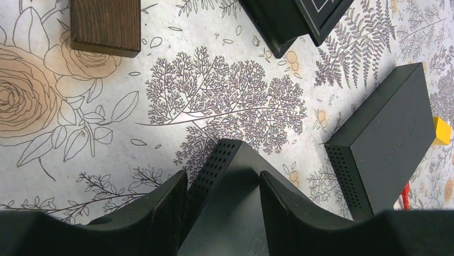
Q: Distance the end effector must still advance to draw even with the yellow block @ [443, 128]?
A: 13 cm
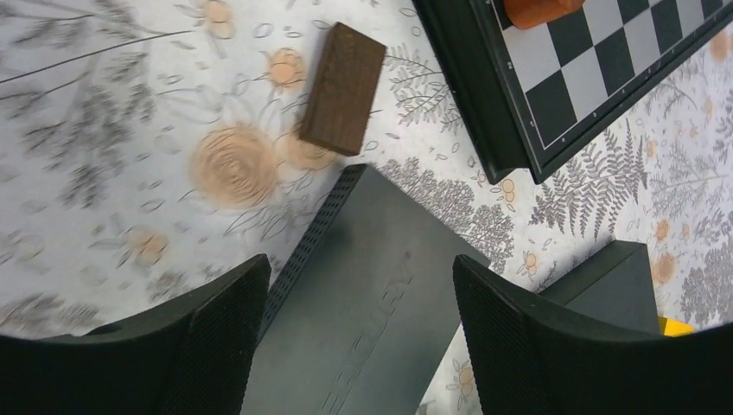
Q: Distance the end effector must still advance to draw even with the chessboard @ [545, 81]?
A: 11 cm
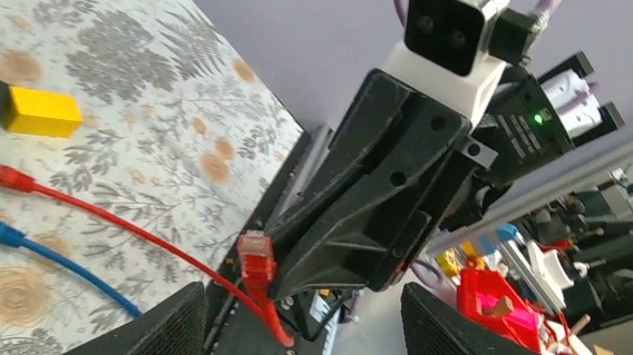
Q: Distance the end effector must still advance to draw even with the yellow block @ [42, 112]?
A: 22 cm
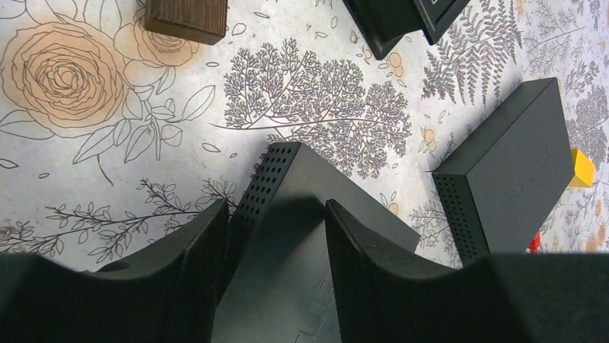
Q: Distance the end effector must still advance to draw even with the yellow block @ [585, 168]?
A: 12 cm
